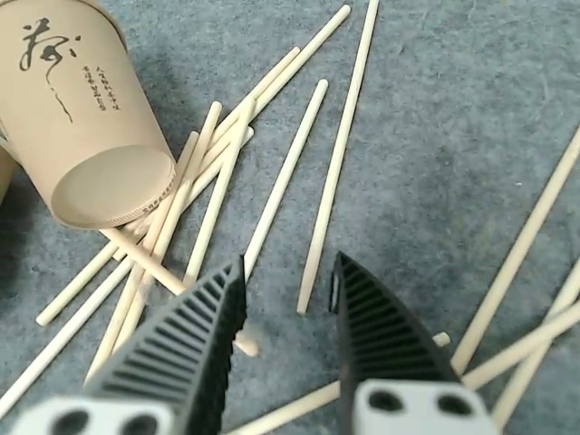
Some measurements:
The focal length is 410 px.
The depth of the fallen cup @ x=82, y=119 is 15.4 centimeters.
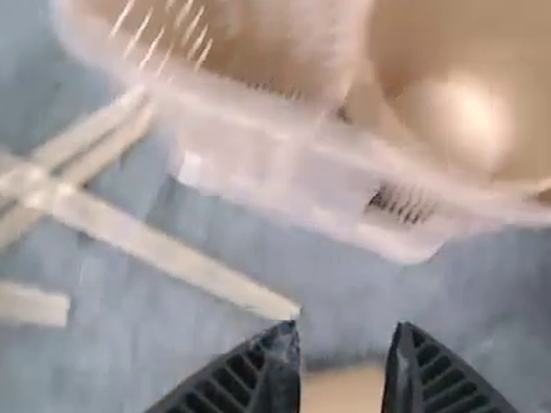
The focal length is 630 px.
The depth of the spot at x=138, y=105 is 32.9 centimeters.
